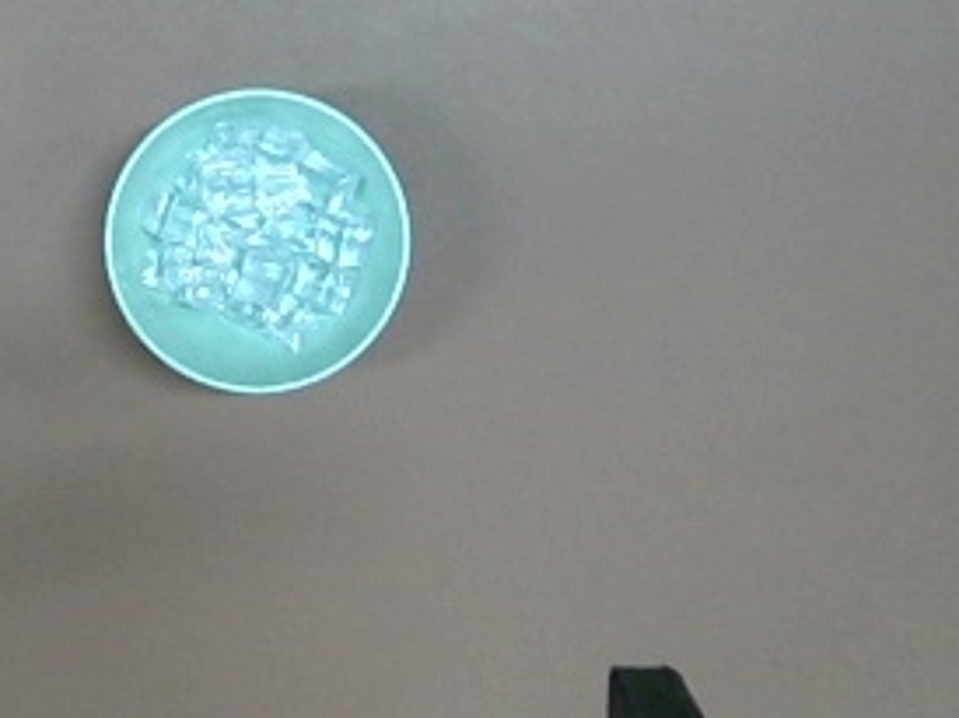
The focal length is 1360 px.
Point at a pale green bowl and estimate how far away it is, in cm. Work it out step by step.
Location: (236, 359)
Endpoints: (106, 239), (407, 239)
Apparent span = 407 - 106 = 301 px
Real span ~ 13.4 cm
Depth = focal length * real span / apparent span = 1360 * 13.4 / 301 = 60.5 cm
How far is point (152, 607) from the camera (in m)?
0.66
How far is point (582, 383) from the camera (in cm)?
65.8
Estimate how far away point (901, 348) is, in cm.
66.4
